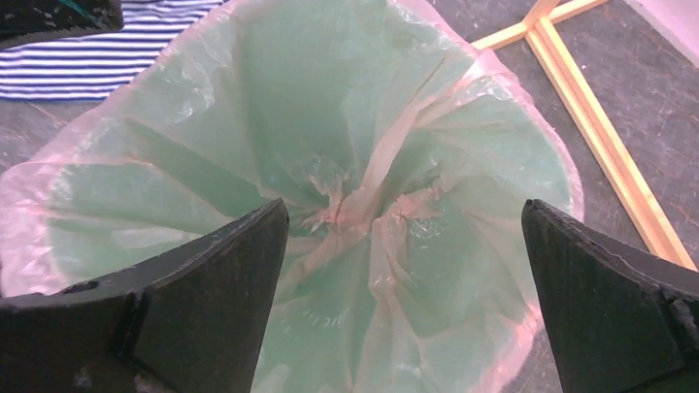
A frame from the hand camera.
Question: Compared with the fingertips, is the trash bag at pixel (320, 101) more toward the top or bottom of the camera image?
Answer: Top.

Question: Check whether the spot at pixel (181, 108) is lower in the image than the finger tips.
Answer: No.

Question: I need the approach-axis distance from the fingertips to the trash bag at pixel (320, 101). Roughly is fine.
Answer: 145 mm.

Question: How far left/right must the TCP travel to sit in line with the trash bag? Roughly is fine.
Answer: Left 62 mm.

